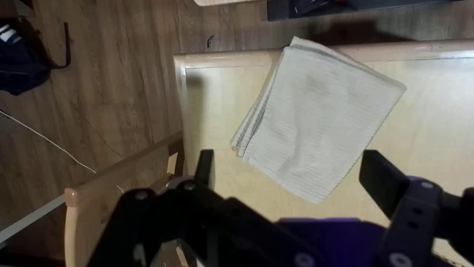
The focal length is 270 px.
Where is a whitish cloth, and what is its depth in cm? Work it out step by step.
Location: (323, 106)
Edge pixels: (278, 183), (351, 58)
Span in the image = √((351 − 278)² + (183 − 58)²) = 145 px
True span ≈ 22.5 cm
Depth = focal length × true span ÷ span in the image = 270 × 22.5 ÷ 145 = 41.9 cm
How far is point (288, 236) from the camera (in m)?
0.077
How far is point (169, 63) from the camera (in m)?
1.386
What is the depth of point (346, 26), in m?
1.116
